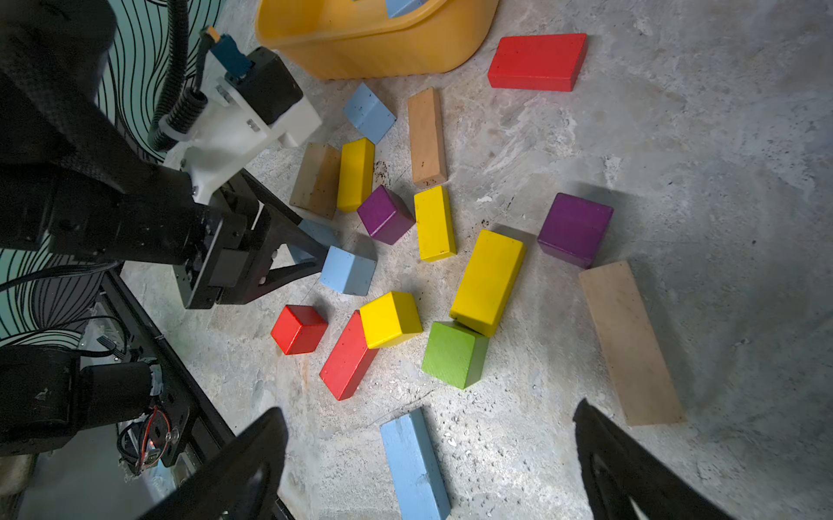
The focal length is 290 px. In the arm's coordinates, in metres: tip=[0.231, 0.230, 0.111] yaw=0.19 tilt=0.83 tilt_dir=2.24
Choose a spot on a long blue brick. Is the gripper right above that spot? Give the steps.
Long blue brick: pixel (412, 459)
Spot straight below the gripper: (500, 381)
Offset right in the image ≈ -0.057 m
Offset up in the image ≈ -0.048 m
Image right, in the arm's axes = (cos(yaw), sin(yaw)) = (cos(0.19), sin(0.19)) = (0.982, 0.189)
Image up, in the arm's axes = (-sin(yaw), cos(yaw)) = (-0.189, 0.982)
Move = offset right · image right + offset up · image up = -0.057 · (0.982, 0.189) + (-0.048) · (-0.189, 0.982) = (-0.047, -0.058) m
Target = tip + move = (0.231, 0.230) + (-0.047, -0.058) = (0.184, 0.172) m
Distance to move = √((-0.047)² + (-0.058)²) = 0.075 m
Lined up (within 0.02 m)? 0.075 ≥ 0.02, so no
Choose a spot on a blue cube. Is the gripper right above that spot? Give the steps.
Blue cube: pixel (368, 114)
Spot straight below the gripper: (500, 381)
Offset right in the image ≈ -0.093 m
Offset up in the image ≈ 0.196 m
Image right, in the arm's axes = (cos(yaw), sin(yaw)) = (cos(0.19), sin(0.19)) = (0.982, 0.189)
Image up, in the arm's axes = (-sin(yaw), cos(yaw)) = (-0.189, 0.982)
Move = offset right · image right + offset up · image up = -0.093 · (0.982, 0.189) + 0.196 · (-0.189, 0.982) = (-0.128, 0.175) m
Target = tip + move = (0.231, 0.230) + (-0.128, 0.175) = (0.103, 0.405) m
Distance to move = √((-0.128)² + 0.175²) = 0.217 m
Lined up (within 0.02 m)? 0.217 ≥ 0.02, so no
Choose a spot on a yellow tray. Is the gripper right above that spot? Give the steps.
Yellow tray: pixel (342, 38)
Spot straight below the gripper: (500, 381)
Offset right in the image ≈ -0.100 m
Offset up in the image ≈ 0.243 m
Image right, in the arm's axes = (cos(yaw), sin(yaw)) = (cos(0.19), sin(0.19)) = (0.982, 0.189)
Image up, in the arm's axes = (-sin(yaw), cos(yaw)) = (-0.189, 0.982)
Move = offset right · image right + offset up · image up = -0.100 · (0.982, 0.189) + 0.243 · (-0.189, 0.982) = (-0.144, 0.220) m
Target = tip + move = (0.231, 0.230) + (-0.144, 0.220) = (0.087, 0.450) m
Distance to move = √((-0.144)² + 0.220²) = 0.263 m
Lined up (within 0.02 m)? 0.263 ≥ 0.02, so no
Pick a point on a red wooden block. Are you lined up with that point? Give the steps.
Red wooden block: pixel (536, 62)
Spot straight below the gripper: (500, 381)
Offset right in the image ≈ 0.040 m
Offset up in the image ≈ 0.199 m
Image right, in the arm's axes = (cos(yaw), sin(yaw)) = (cos(0.19), sin(0.19)) = (0.982, 0.189)
Image up, in the arm's axes = (-sin(yaw), cos(yaw)) = (-0.189, 0.982)
Move = offset right · image right + offset up · image up = 0.040 · (0.982, 0.189) + 0.199 · (-0.189, 0.982) = (0.002, 0.203) m
Target = tip + move = (0.231, 0.230) + (0.002, 0.203) = (0.233, 0.433) m
Distance to move = √(0.002² + 0.203²) = 0.203 m
Lined up (within 0.02 m)? 0.203 ≥ 0.02, so no
